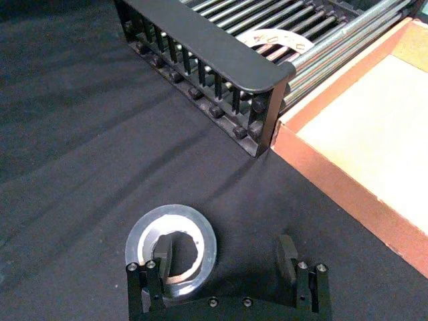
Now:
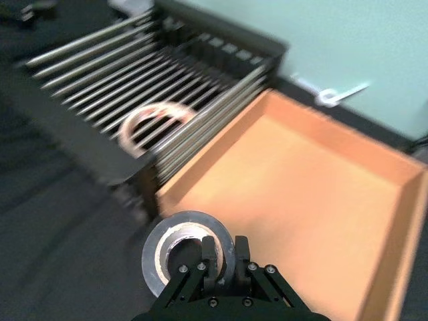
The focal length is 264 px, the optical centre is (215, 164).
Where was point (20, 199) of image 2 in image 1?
[125, 116]
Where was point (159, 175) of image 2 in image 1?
[284, 99]
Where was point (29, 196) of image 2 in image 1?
[133, 114]
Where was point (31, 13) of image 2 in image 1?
out of view
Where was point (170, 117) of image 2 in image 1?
[281, 45]
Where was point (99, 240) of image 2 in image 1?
[204, 166]
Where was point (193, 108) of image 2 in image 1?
[308, 38]
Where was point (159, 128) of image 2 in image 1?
[268, 57]
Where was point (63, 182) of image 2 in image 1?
[166, 104]
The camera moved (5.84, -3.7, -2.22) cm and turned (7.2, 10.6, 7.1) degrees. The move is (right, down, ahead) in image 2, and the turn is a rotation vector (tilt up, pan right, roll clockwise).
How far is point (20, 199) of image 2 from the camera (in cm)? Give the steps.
Match in image 1: (125, 116)
Lens distortion: small
Corrected for the turn = (125, 116) rotated by (-7.2, -10.6, -7.1) degrees = (64, 162)
Disparity in x = 64 - 20 = 44 px
Pixels from centre = 64 - 215 = -151 px
Depth = (focal length * move right - pixels from centre * move ahead) / disparity = (264 * 5.84 - (-151) * (-2.22)) / 44 = (1541.76 - 335.22) / 44 = 1206.54 / 44 = 27.4 cm
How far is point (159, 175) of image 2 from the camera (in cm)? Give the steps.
Match in image 1: (284, 99)
Lens distortion: small
Corrected for the turn = (284, 99) rotated by (-7.2, -10.6, -7.1) degrees = (227, 130)
Disparity in x = 227 - 159 = 68 px
Pixels from centre = 227 - 215 = 12 px
Depth = (focal length * move right - pixels from centre * move ahead) / disparity = (264 * 5.84 - 12 * (-2.22)) / 68 = (1541.76 - (-26.64)) / 68 = 1568.4 / 68 = 23.1 cm
